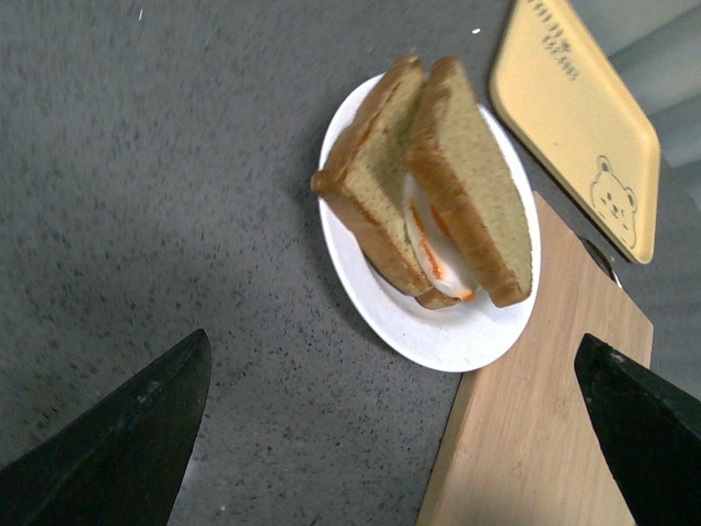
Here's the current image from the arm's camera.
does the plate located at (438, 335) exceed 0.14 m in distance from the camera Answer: Yes.
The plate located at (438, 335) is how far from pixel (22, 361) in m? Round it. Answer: Around 0.21 m.
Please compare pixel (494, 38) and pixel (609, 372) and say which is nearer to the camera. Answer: Pixel (609, 372).
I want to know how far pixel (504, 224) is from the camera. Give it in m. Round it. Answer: Around 0.26 m.
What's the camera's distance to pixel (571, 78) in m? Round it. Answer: Around 0.50 m.
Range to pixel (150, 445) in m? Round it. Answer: Around 0.08 m.
